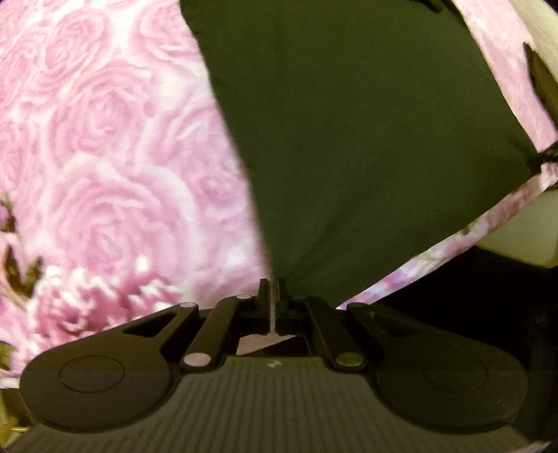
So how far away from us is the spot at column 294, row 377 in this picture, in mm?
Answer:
59
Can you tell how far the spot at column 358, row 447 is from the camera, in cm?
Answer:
4
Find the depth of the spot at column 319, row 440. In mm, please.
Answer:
39
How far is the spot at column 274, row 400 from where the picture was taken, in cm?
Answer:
5
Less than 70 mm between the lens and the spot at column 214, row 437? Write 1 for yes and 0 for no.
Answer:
1
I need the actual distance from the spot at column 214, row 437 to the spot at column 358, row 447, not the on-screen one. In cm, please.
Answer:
3
